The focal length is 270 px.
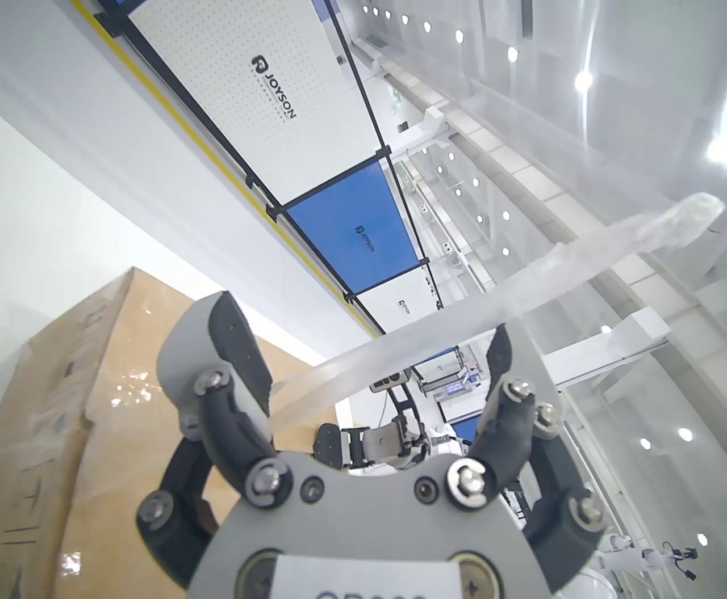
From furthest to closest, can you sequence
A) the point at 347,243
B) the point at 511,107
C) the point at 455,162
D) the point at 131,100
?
the point at 455,162 > the point at 511,107 > the point at 347,243 > the point at 131,100

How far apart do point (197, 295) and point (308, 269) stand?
2.312m

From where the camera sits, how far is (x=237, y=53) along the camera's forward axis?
1.555 metres

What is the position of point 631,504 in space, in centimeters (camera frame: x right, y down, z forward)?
(531.1, 416.6, 487.7)

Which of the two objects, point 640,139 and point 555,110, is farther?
point 555,110

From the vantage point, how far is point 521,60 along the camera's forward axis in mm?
4768

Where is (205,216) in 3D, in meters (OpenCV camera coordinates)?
(-0.971, -0.493, 1.575)

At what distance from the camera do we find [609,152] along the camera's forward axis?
4459 mm

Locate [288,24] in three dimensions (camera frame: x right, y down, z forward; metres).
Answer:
(-0.480, -1.625, 1.496)

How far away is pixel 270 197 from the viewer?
2.314 m

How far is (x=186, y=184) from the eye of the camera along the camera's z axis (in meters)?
1.526

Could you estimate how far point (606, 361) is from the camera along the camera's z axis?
4973 mm

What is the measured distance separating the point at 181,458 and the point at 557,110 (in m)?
7.014

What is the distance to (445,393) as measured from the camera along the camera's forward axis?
6.088 m

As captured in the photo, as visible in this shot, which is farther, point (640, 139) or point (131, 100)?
point (640, 139)

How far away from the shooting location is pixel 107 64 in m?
1.261

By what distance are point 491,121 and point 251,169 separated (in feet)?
20.207

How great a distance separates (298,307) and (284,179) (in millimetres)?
1065

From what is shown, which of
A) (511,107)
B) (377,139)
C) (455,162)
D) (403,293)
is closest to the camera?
(377,139)

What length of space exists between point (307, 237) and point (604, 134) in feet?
17.788

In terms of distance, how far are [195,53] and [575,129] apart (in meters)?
6.076

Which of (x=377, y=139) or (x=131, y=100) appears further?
(x=377, y=139)

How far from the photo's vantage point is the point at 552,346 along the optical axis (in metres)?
5.960
